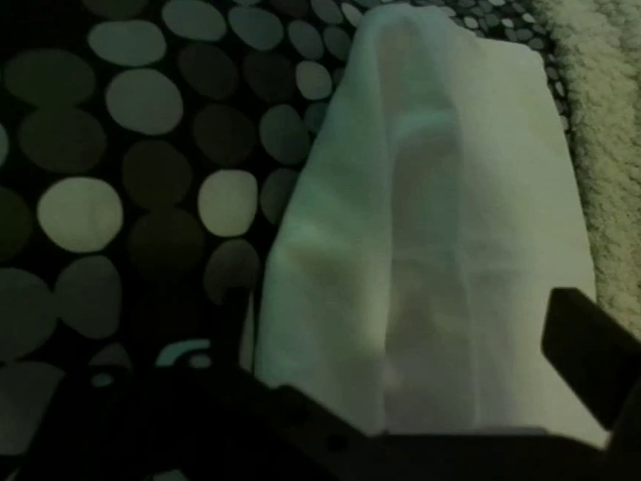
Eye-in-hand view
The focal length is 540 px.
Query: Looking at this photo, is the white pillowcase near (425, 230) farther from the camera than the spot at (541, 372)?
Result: No
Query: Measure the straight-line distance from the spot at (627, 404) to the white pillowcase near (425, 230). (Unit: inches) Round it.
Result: 6 inches
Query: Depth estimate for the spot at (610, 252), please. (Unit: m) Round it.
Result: 0.35 meters
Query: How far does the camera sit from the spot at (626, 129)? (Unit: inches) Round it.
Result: 16 inches
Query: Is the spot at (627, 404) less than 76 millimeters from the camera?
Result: No
